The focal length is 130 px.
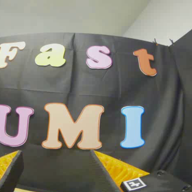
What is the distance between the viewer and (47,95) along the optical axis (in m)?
0.718

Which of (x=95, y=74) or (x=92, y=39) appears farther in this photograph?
(x=92, y=39)

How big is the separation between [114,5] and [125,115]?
1.853 meters

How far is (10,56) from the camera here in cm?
81.4

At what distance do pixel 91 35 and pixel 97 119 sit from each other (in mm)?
736

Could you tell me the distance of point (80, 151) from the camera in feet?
2.144

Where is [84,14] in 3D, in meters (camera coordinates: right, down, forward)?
(-0.071, -1.434, 1.690)

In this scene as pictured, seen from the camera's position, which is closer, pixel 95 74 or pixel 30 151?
pixel 30 151

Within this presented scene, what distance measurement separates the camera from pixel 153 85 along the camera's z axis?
808mm

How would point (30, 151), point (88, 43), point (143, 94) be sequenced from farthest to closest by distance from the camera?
1. point (88, 43)
2. point (143, 94)
3. point (30, 151)

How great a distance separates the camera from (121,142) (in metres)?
0.678

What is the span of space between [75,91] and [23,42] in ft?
2.239

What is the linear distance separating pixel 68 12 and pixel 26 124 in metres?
1.898

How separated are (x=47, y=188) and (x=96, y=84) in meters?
0.789

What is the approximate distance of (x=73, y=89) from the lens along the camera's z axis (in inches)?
29.24

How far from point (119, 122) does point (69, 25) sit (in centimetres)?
195.9

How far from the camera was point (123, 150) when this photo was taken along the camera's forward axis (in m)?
0.667

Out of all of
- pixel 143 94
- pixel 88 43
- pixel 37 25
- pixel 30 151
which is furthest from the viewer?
pixel 37 25

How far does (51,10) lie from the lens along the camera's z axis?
1.505 metres

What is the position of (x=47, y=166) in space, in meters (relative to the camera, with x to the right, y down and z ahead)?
(-0.249, 0.461, 0.614)

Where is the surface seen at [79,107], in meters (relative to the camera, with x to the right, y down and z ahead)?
(-0.086, 0.070, 0.706)

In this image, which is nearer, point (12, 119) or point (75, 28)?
point (12, 119)

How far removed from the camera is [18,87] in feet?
2.390
